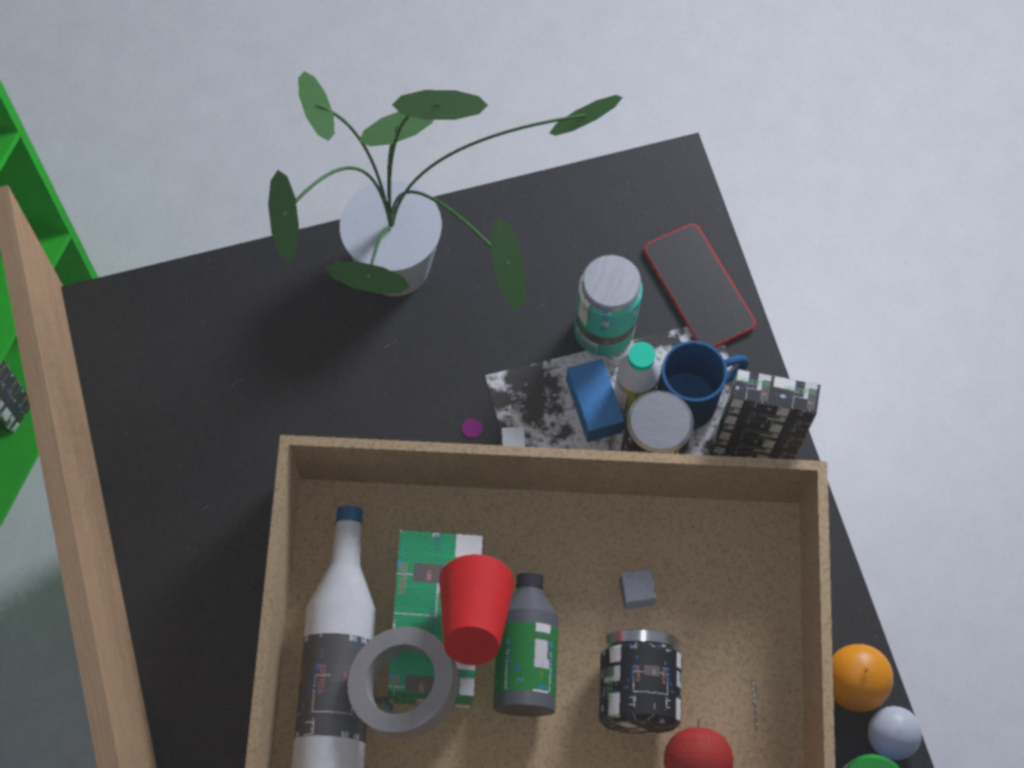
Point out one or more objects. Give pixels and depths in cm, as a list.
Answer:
- cube (637, 589): 186.4 cm
- bottle (527, 653): 180.2 cm

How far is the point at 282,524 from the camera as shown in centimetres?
181.4

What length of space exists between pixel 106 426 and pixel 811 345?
4.621 feet

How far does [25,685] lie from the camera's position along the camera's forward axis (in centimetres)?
270.8

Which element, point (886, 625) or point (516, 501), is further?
point (886, 625)

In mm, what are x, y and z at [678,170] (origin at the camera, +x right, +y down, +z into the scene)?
(209, -268, 2108)

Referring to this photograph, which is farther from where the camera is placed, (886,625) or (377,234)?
(886,625)

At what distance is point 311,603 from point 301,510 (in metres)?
0.141

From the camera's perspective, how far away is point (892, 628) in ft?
9.058

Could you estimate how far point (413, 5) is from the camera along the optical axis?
3209 mm

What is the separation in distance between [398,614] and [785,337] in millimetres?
1335

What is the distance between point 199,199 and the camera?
304.6 cm

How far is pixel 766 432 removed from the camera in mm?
1878

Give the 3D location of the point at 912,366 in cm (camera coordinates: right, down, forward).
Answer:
(70.2, -3.1, 293.8)

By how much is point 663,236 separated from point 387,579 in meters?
0.544

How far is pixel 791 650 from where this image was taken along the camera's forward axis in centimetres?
187.5

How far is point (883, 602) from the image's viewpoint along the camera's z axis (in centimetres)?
277.7

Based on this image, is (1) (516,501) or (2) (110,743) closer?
(2) (110,743)
